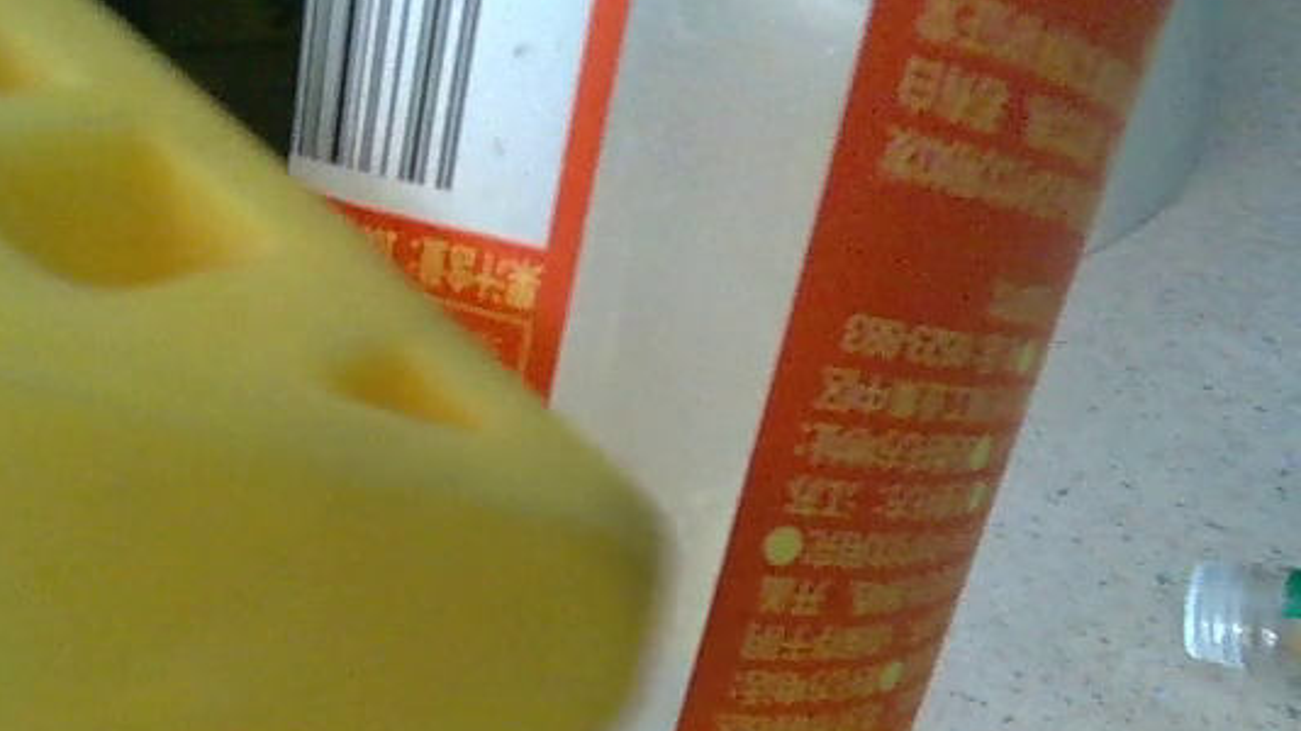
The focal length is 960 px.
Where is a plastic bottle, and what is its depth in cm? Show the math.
Position in the image: (1243, 607)
Opposite edges: (1242, 566), (1242, 668)
Size in pixels = 668 - 566 = 102 px
Real size ≈ 3.8 cm
Depth = focal length * real size / size in pixels = 960 * 3.8 / 102 = 35.8 cm
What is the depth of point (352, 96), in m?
0.057
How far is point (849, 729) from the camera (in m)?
0.061
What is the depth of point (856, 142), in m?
0.047
